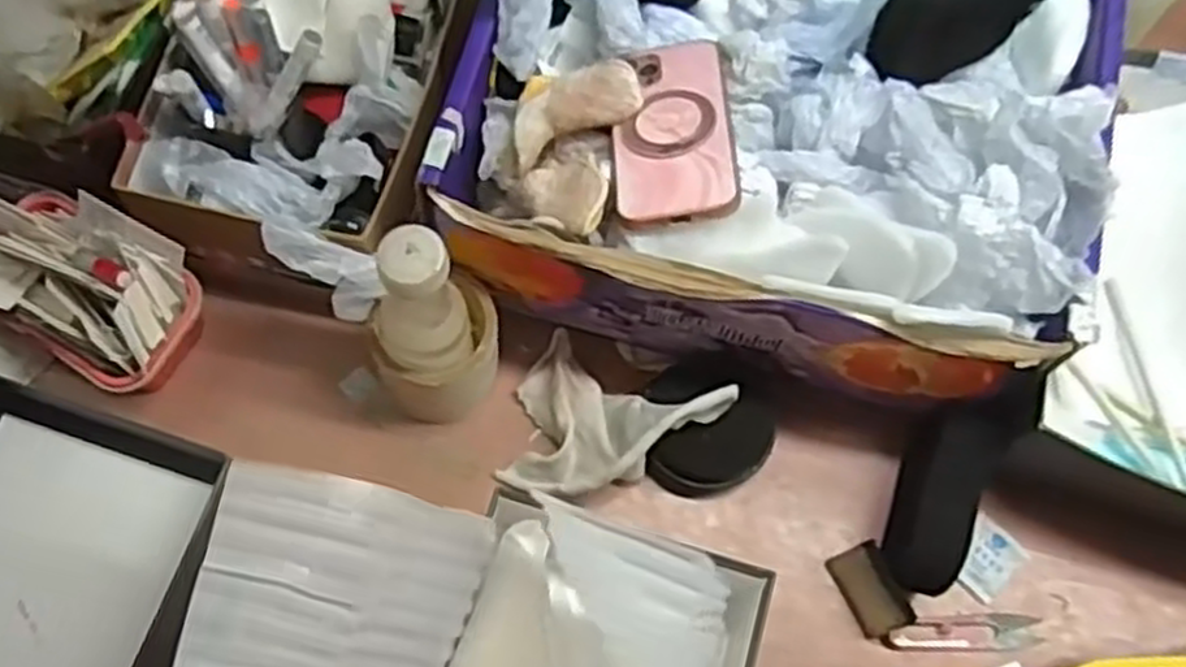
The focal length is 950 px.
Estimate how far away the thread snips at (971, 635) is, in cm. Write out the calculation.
Edge pixels: (885, 638), (1037, 627)
Real size ~ 10.1 cm
Size in pixels = sqrt((1037 - 885)**2 + (638 - 627)**2) = 152 px
Depth = focal length * real size / size in pixels = 950 * 10.1 / 152 = 63.1 cm
